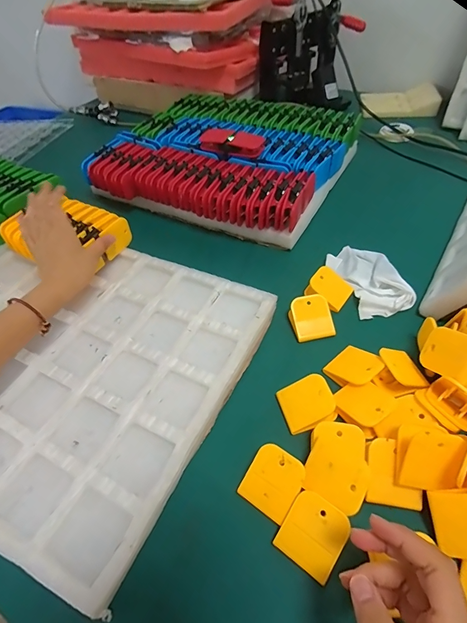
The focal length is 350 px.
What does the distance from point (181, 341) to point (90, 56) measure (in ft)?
2.94

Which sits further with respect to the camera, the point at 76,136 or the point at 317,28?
the point at 76,136

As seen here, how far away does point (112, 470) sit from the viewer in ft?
1.09

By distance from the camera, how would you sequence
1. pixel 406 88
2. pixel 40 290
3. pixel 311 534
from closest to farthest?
1. pixel 311 534
2. pixel 40 290
3. pixel 406 88

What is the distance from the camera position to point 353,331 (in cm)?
44.4

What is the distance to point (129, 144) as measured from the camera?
2.173ft

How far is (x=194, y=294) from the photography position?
1.526ft

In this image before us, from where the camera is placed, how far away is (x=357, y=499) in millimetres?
296

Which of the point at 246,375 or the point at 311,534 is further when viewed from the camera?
the point at 246,375

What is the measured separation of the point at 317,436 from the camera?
337 mm

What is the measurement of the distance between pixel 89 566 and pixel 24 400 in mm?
187

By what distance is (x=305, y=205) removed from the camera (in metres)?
0.57

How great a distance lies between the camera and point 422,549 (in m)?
0.21

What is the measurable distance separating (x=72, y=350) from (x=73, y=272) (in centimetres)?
9.6

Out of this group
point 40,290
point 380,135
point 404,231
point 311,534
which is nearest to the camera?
point 311,534

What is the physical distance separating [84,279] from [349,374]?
0.34m

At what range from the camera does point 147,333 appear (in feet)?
1.45

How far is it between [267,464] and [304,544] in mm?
67

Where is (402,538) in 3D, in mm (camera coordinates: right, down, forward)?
(105, 142, 222)

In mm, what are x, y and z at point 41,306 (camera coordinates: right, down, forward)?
(-219, -6, 395)

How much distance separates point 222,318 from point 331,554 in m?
0.26

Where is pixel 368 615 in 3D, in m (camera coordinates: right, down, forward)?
(0.077, 0.173, 0.203)

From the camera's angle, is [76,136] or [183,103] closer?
[183,103]
